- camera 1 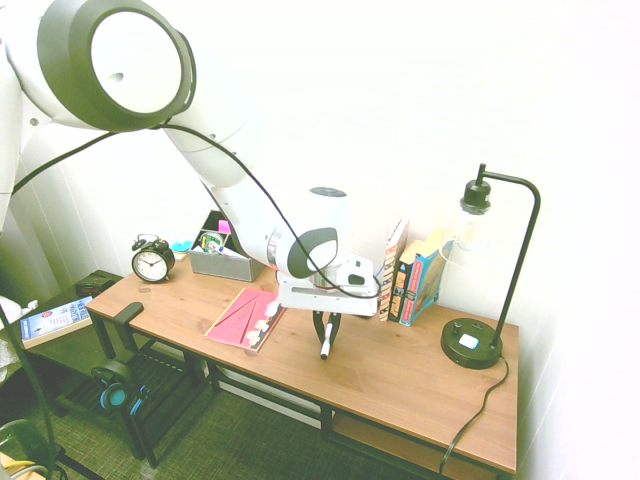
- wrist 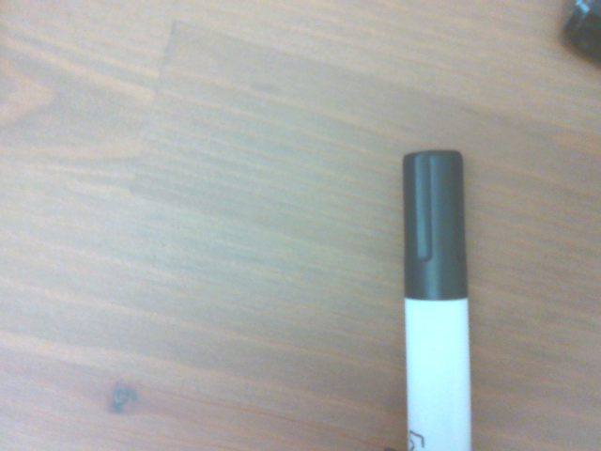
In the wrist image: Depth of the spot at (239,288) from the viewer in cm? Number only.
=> 15.2
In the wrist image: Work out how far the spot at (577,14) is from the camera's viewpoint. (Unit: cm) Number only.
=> 14.1
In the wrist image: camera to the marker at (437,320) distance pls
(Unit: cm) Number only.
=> 13.6
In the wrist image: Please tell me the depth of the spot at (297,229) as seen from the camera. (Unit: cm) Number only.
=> 15.1
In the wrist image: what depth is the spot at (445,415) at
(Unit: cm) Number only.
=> 13.5
